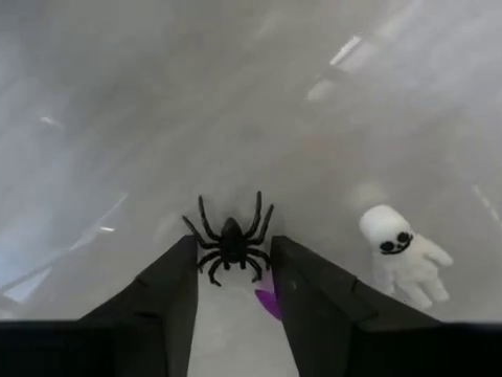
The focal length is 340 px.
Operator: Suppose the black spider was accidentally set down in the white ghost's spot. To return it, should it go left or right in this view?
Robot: left
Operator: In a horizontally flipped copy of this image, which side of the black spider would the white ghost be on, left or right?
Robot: left
